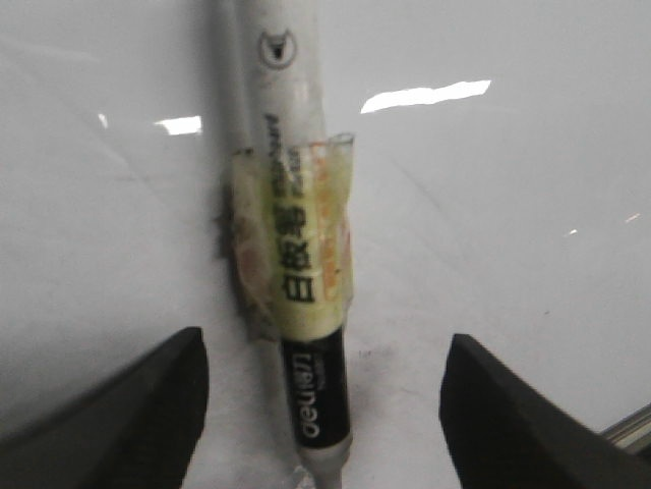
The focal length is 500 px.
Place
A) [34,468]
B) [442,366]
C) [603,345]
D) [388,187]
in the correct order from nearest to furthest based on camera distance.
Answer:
[34,468], [388,187], [442,366], [603,345]

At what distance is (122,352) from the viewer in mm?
112

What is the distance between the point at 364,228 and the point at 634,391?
148 mm

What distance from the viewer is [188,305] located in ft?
0.377

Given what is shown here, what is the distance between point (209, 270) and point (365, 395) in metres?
0.064

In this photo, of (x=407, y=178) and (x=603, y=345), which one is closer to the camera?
(x=407, y=178)

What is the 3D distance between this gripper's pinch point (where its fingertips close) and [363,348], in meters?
0.028

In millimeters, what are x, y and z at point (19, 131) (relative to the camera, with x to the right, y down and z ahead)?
(-56, -17, 92)

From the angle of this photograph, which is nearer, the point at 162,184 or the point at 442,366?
the point at 162,184

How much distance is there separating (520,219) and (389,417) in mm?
72

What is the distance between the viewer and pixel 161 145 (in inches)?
4.06

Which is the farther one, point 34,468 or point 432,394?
point 432,394

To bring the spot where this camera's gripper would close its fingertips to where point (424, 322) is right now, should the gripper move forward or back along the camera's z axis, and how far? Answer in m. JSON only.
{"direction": "forward", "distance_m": 0.032}

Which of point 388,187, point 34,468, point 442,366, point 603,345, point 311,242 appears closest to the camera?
point 34,468

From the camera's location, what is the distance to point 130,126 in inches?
3.93

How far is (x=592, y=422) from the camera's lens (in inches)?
7.82

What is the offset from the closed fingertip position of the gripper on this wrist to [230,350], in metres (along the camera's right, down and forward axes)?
(-0.023, -0.002, 0.006)

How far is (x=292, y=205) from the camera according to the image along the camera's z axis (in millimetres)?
89

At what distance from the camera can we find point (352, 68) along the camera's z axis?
11.7 cm

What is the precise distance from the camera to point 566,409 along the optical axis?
188mm

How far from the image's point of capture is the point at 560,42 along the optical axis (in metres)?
0.140

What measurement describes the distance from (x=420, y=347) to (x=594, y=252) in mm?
70

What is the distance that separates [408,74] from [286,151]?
51 mm

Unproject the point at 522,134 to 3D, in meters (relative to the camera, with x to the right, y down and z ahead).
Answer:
(0.056, -0.025, 0.144)

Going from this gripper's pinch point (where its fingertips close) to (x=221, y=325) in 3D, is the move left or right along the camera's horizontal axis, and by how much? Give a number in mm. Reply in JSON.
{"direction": "left", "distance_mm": 25}

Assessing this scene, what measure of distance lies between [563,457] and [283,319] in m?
0.052

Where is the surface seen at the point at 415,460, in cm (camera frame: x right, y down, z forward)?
(2.9, 7.6, 16.3)
